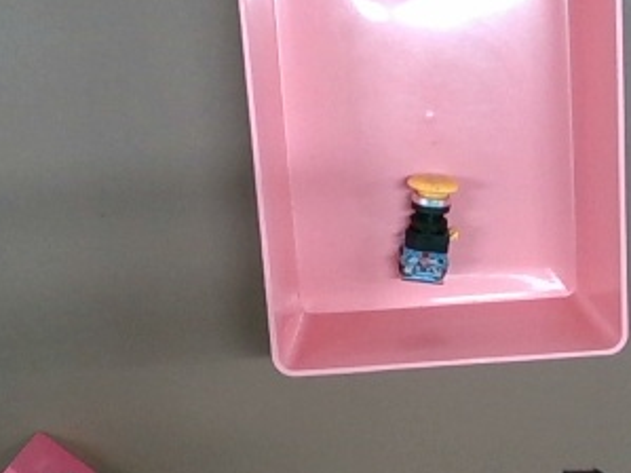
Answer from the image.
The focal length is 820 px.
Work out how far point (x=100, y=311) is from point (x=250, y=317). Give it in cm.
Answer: 12 cm
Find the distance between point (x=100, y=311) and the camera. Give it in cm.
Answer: 67 cm
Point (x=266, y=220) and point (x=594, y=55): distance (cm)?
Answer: 25 cm
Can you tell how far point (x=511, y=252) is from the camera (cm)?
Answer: 63 cm
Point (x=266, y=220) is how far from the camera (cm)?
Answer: 56 cm
